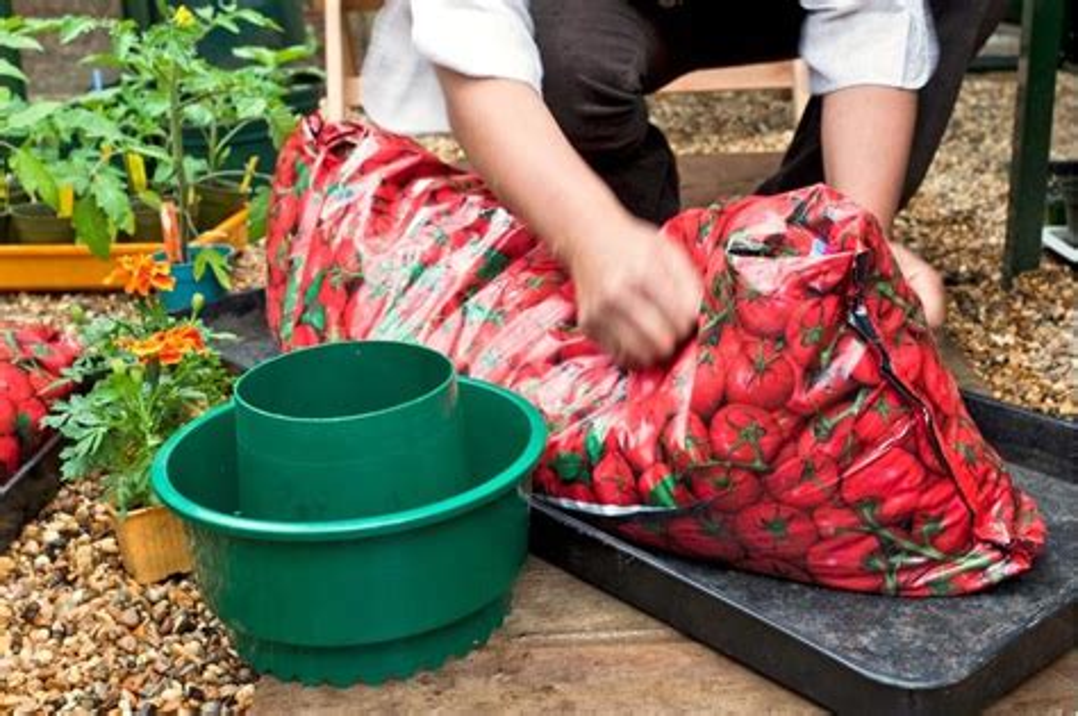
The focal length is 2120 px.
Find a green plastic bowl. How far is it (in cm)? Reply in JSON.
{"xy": [362, 562], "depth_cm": 150.6}
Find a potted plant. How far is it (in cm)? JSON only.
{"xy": [139, 410], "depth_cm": 179.5}
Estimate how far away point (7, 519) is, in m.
1.87
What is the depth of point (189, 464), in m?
1.65
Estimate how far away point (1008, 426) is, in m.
1.86
